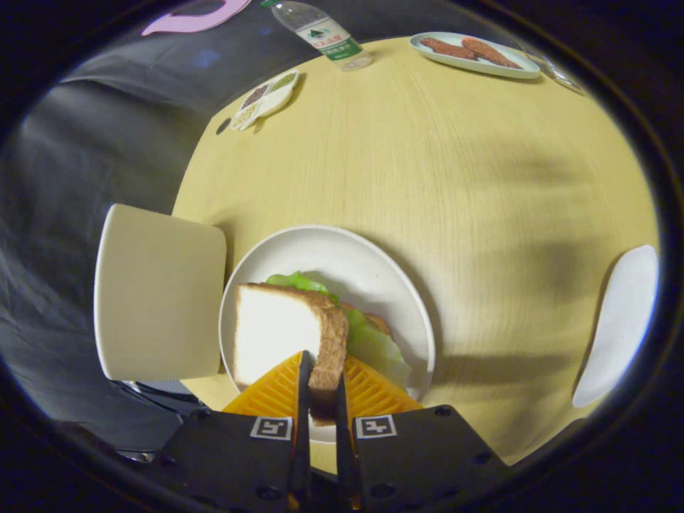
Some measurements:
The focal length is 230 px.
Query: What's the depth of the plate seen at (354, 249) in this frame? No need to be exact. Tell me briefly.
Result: It's about 18 centimetres away.
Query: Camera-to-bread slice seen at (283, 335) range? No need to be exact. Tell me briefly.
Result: It's 13 centimetres away.
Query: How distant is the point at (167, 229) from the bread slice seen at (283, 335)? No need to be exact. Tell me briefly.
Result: roughly 19 centimetres
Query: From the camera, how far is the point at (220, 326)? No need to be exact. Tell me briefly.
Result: 21 centimetres from the camera.
